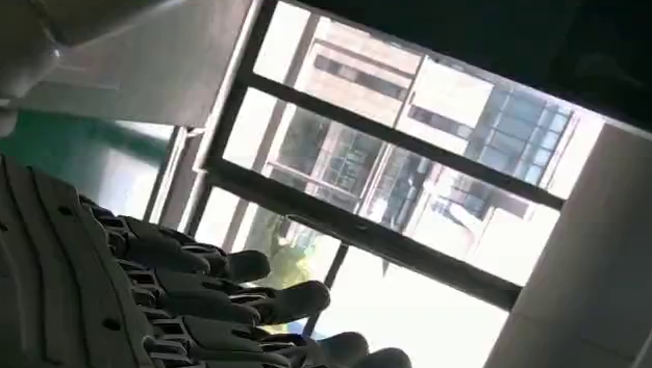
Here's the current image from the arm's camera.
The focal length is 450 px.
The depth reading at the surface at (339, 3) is 1.4 ft.
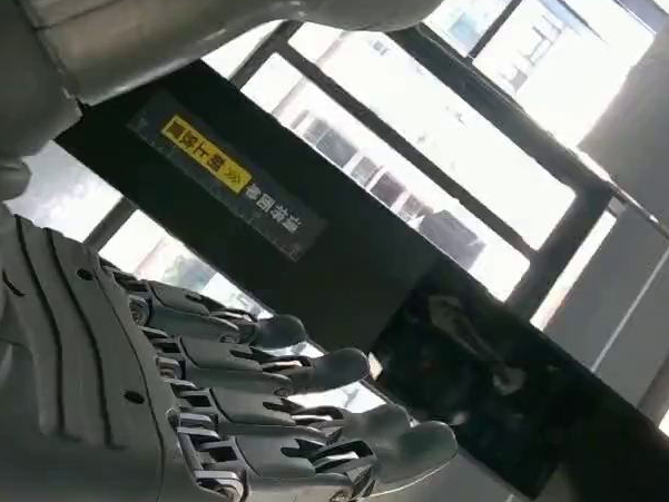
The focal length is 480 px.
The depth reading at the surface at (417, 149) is 10.4 ft.
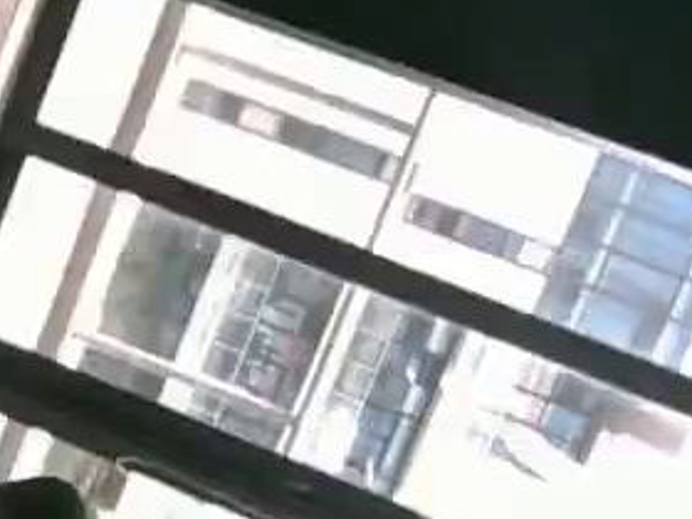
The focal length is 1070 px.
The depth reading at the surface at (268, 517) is 9.6 ft.
